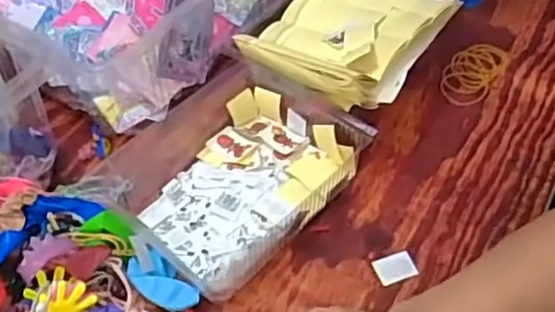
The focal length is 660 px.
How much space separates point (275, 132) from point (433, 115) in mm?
157

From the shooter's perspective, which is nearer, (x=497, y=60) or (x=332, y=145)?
(x=332, y=145)

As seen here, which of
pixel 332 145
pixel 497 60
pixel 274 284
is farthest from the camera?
pixel 497 60

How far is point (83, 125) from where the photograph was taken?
655 mm

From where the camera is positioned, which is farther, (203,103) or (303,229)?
(203,103)

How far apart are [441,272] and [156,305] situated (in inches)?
9.22

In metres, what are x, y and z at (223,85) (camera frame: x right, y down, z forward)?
(-0.053, -0.069, 0.644)

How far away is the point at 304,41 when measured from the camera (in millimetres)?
639

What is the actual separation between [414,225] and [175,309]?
0.707 feet

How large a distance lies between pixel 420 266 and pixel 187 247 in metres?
0.20

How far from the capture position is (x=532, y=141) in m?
0.62

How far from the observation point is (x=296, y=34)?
657mm

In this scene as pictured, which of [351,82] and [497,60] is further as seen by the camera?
[497,60]

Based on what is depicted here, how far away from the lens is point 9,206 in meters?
0.52

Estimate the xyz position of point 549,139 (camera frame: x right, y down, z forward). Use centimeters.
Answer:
(25.8, -1.6, 62.3)

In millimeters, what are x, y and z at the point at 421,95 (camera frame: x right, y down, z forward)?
(146, -61, 662)

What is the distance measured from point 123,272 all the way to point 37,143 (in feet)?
0.49

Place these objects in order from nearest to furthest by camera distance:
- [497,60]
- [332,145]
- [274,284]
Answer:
[274,284], [332,145], [497,60]

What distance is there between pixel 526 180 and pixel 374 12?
0.710 feet

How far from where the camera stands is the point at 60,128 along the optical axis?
0.67 meters

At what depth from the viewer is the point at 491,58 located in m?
0.69

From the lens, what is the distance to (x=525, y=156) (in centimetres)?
61.3

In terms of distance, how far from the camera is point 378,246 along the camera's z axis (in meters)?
0.56
